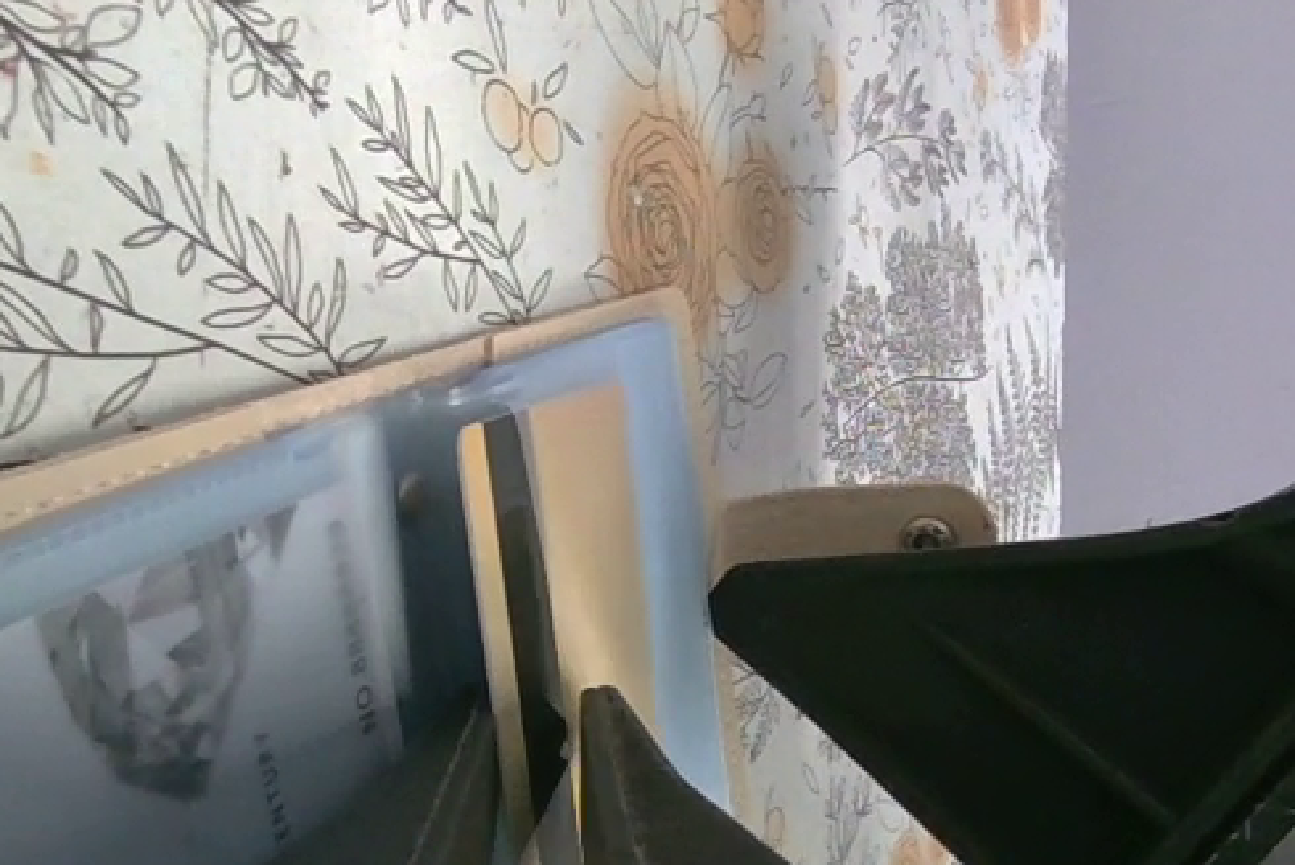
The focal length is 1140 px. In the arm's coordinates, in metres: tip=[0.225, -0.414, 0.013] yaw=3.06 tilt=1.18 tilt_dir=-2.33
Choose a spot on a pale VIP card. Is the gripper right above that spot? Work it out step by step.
Pale VIP card: pixel (157, 726)
Spot straight below the gripper: (523, 708)
Offset right in the picture ≈ -0.055 m
Offset up in the picture ≈ 0.007 m
Picture right, in the arm's axes = (cos(yaw), sin(yaw)) = (cos(3.06), sin(3.06)) = (-0.997, 0.082)
Picture up, in the arm's axes = (-sin(yaw), cos(yaw)) = (-0.082, -0.997)
Move = offset right × picture right + offset up × picture up = -0.055 × (-0.997, 0.082) + 0.007 × (-0.082, -0.997) = (0.054, -0.011) m
Goal = tip + move = (0.225, -0.414) + (0.054, -0.011) = (0.279, -0.425) m
Distance to move = √(0.054² + (-0.011)²) = 0.055 m
Lined up (within 0.02 m)? 0.055 ≥ 0.02, so no
